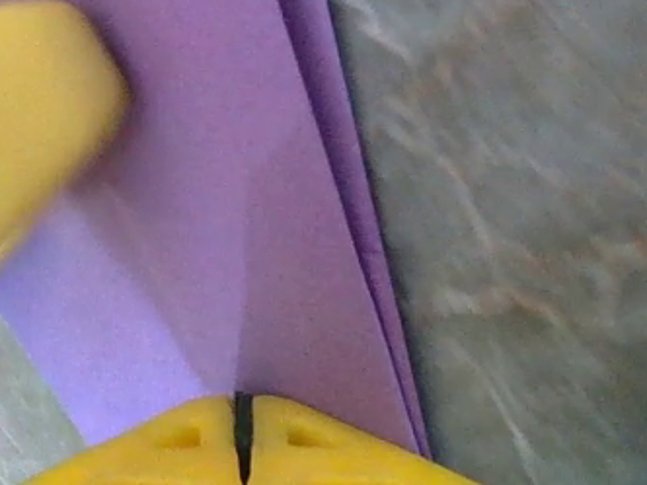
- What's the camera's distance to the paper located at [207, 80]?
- Around 8 centimeters.
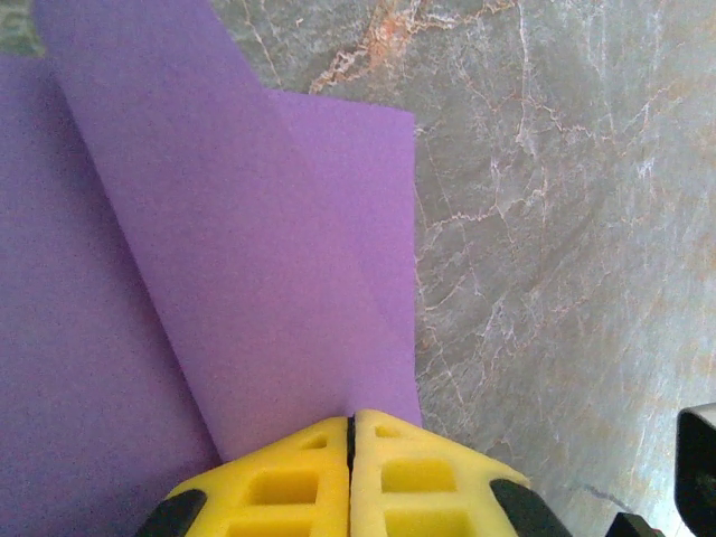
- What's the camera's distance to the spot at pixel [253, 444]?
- Around 8 centimeters.
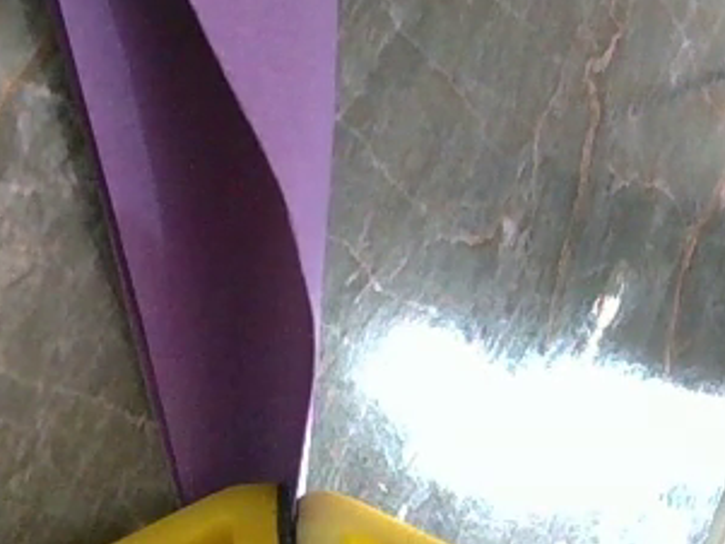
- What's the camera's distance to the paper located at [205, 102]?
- Around 8 centimeters.
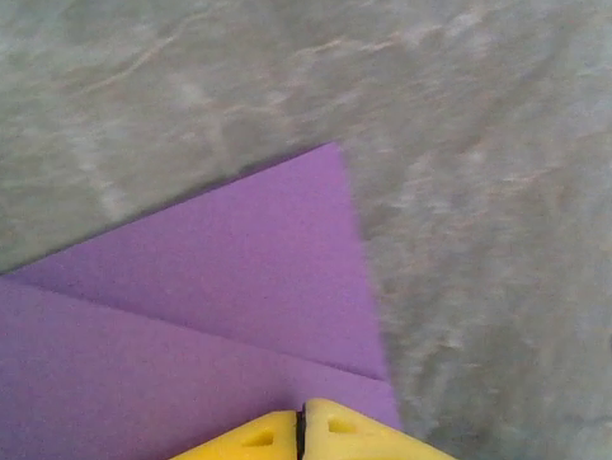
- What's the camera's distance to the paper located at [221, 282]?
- Around 8 centimeters.
